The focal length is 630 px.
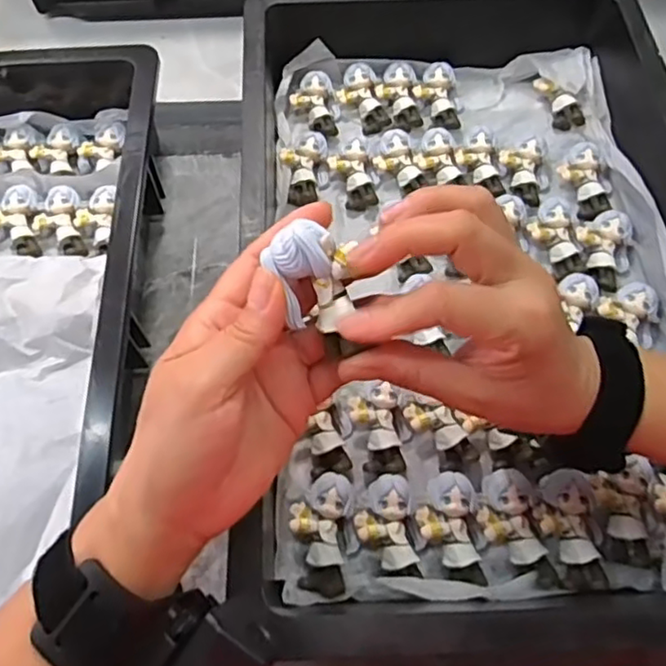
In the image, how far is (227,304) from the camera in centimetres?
27.0

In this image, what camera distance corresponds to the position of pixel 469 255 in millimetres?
253

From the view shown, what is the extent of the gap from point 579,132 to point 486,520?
0.321 m

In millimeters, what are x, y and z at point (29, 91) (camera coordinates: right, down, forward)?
(-263, -210, 508)

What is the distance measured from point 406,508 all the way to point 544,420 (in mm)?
137

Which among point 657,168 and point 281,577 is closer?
point 281,577

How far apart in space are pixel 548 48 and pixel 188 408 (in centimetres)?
45.4

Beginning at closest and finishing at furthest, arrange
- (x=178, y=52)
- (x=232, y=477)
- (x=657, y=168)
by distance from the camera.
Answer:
(x=232, y=477) < (x=657, y=168) < (x=178, y=52)

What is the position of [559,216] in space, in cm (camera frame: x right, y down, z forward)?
(16.9, -9.1, 47.2)

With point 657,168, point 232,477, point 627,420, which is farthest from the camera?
point 657,168

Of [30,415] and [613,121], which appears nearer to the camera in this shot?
[30,415]

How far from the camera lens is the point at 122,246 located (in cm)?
38.7

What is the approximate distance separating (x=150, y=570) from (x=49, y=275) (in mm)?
253

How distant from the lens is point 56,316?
1.403 ft

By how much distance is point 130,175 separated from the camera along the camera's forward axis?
1.321 ft

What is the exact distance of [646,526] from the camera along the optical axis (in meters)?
0.415

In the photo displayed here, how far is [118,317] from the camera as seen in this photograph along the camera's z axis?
0.371m

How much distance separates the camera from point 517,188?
0.498 meters

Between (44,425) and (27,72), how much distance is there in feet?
1.028

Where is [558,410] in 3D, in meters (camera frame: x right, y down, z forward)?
(0.096, 0.030, 0.285)

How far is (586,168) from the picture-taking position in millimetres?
488

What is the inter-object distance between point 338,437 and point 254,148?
19.7 cm

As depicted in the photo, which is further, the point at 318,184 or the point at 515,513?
the point at 318,184
